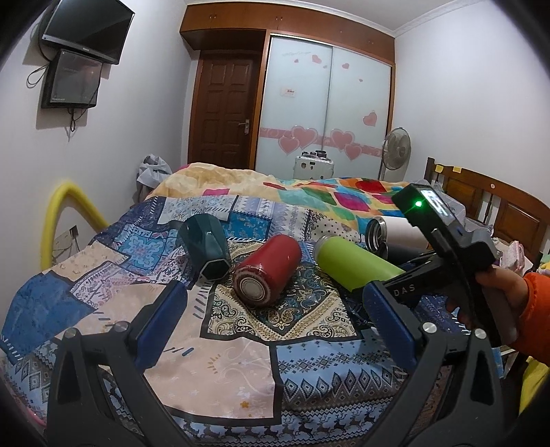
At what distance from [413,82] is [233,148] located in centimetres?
235.2

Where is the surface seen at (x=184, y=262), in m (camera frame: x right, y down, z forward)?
(-0.142, 0.064, 0.305)

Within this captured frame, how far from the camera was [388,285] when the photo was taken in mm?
173

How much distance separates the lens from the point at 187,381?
0.13 meters

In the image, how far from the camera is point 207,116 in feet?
8.04

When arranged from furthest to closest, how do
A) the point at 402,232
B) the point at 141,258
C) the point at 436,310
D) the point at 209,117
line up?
the point at 209,117 → the point at 141,258 → the point at 402,232 → the point at 436,310

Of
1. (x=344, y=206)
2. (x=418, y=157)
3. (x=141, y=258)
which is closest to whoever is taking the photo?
(x=141, y=258)

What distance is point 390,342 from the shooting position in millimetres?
72

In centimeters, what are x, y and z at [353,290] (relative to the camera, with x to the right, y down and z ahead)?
(9.6, 8.5, 23.7)

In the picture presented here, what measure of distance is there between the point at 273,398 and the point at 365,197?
3.288 feet

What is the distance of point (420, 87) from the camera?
4.574 feet

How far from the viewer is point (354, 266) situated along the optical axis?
261 mm

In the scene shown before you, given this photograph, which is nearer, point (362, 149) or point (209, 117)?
point (362, 149)

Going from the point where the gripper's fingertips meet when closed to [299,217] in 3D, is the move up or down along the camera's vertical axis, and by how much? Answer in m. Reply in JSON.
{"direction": "up", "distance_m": 0.048}

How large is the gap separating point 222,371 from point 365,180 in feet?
4.16

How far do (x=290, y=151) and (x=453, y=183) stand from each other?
160.4 centimetres

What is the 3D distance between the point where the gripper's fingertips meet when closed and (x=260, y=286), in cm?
10.4

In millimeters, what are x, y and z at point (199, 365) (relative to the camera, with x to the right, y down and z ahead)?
(-68, 130, 150)

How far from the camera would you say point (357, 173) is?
2230mm

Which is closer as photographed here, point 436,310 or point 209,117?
point 436,310

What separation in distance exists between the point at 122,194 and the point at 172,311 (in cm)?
169.2

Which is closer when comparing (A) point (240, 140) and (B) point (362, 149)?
(B) point (362, 149)

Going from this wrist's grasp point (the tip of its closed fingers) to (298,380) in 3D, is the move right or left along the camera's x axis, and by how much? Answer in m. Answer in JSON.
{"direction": "right", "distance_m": 0.021}

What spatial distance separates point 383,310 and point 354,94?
2.46 m

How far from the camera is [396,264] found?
28.1 cm

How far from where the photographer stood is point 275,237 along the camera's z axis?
0.31 m

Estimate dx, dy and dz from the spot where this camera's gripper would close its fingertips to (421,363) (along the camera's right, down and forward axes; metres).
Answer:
(0.048, 0.012, -0.086)
